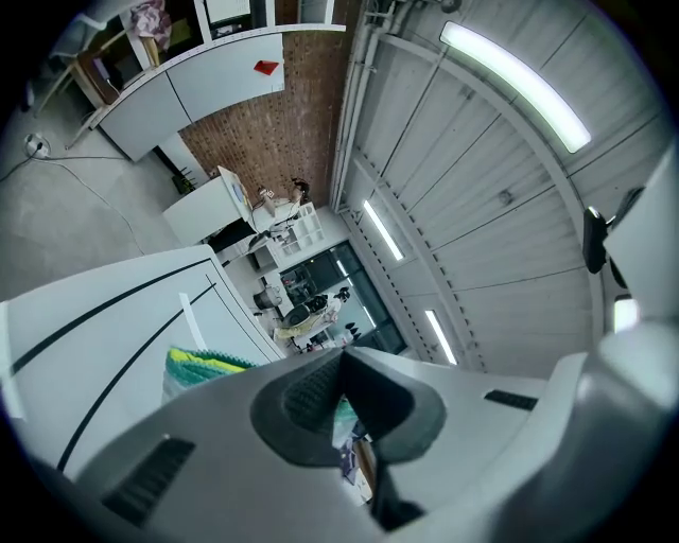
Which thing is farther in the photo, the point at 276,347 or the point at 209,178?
the point at 209,178

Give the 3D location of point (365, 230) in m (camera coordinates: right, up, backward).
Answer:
(0.647, 1.023, -4.002)

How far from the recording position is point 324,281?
13.586 ft

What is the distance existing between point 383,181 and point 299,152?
1496 millimetres

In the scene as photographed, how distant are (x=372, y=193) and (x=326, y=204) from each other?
5.443ft

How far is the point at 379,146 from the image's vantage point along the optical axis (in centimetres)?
212.0

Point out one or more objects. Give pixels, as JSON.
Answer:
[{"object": "pouch", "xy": [202, 365]}]

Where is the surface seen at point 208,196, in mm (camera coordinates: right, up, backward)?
(-1256, 705, -1189)

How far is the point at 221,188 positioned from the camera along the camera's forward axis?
1209mm

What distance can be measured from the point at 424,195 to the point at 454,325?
2011 mm

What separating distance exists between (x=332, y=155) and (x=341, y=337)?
12.752 feet

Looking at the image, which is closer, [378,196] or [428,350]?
[378,196]

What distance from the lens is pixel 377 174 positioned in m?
2.466

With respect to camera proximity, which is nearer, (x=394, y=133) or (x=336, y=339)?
(x=394, y=133)

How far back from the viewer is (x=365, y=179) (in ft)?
9.507

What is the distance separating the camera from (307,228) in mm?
3590

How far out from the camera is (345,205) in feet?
13.635

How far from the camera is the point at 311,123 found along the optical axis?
184.5 cm
